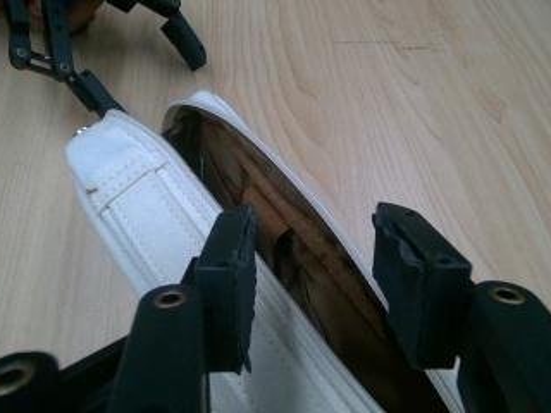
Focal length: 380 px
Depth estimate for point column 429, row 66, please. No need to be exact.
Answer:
The camera is 34 cm from point column 429, row 66.
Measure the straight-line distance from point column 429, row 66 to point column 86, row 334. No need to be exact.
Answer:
It's about 34 cm.
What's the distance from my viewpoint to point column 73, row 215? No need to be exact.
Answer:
24 cm, roughly.
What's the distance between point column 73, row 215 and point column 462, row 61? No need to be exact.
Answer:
35 cm or so.
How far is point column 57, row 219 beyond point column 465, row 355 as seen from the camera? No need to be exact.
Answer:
Approximately 16 cm.
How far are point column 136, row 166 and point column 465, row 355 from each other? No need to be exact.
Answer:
Approximately 12 cm.
